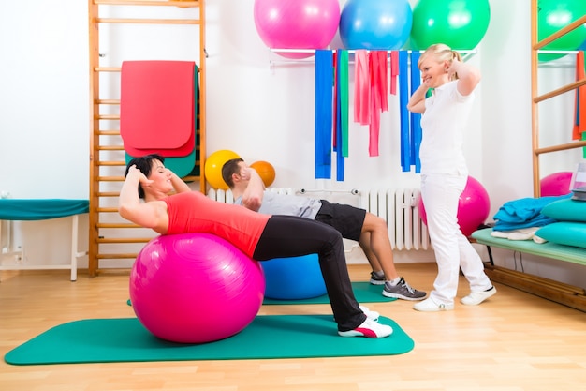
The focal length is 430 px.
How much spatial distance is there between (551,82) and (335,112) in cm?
153

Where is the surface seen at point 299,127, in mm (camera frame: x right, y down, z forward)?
(55, -613, 3838)

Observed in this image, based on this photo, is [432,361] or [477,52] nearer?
[432,361]

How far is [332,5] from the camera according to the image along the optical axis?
323 centimetres

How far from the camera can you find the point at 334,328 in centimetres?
193

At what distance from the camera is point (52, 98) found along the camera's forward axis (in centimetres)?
363

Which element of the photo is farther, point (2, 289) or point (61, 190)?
point (61, 190)

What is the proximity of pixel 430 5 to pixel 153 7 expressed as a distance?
234 centimetres

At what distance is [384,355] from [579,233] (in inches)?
45.4

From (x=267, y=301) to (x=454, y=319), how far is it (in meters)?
1.02

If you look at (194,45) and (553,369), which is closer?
(553,369)

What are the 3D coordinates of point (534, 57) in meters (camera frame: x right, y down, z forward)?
(1.71, -0.97, 3.03)

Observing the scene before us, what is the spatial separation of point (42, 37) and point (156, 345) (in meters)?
3.11

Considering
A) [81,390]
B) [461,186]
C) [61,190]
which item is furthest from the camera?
[61,190]

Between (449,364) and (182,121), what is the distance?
8.76 ft

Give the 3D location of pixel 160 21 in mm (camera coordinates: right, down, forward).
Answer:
(-1094, -1438, 3533)

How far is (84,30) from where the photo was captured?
3664mm

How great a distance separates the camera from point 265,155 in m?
3.82

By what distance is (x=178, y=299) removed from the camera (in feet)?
5.29

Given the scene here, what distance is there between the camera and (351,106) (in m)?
3.81

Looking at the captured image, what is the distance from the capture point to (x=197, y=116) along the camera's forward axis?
12.0ft

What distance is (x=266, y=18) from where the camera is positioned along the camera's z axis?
320 cm

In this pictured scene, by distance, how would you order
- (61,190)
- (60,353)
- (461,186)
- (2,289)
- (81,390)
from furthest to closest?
(61,190) → (2,289) → (461,186) → (60,353) → (81,390)
